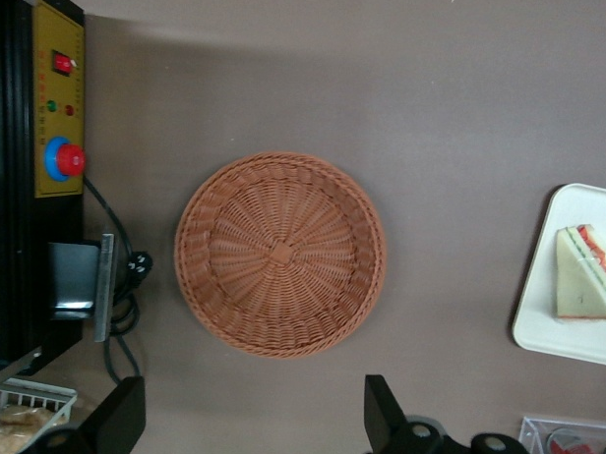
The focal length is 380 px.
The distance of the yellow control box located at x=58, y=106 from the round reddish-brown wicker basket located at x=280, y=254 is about 34.3 centimetres.
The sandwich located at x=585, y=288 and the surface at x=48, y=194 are 72.3 centimetres apart.
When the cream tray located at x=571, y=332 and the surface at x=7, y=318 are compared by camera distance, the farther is the cream tray located at x=571, y=332.
